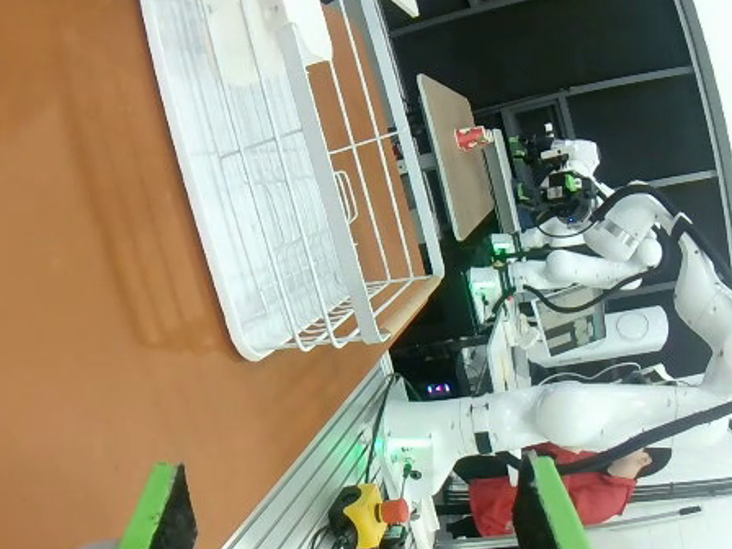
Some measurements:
Question: Need depth of point (138, 477) from the camera.
Answer: 382 mm.

Question: Tell me how far into the scene point (389, 486) sits, measured from the camera.
Answer: 1003 mm.

Question: Say the depth of point (200, 505).
Answer: 435 mm.

Question: Point (649, 48) or point (232, 213), which one's closer?
Answer: Point (232, 213).

Question: Looking at this photo, what's the depth of point (729, 84)?
Answer: 3530 mm.

